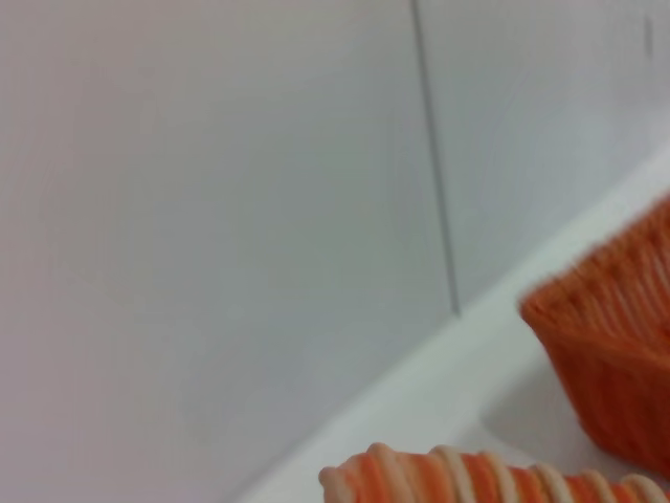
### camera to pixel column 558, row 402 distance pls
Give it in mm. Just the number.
438

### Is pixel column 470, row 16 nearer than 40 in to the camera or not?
yes

